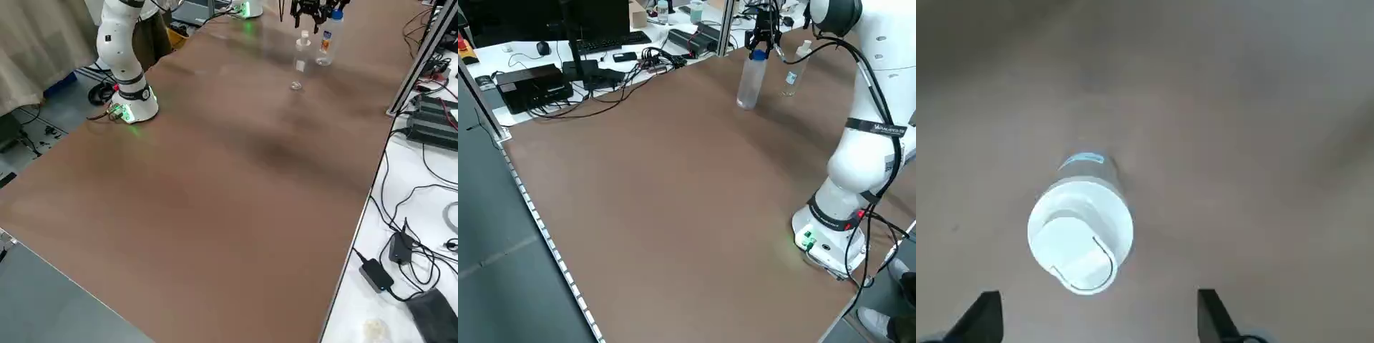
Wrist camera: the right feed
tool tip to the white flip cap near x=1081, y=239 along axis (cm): 1.2
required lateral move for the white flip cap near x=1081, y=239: left
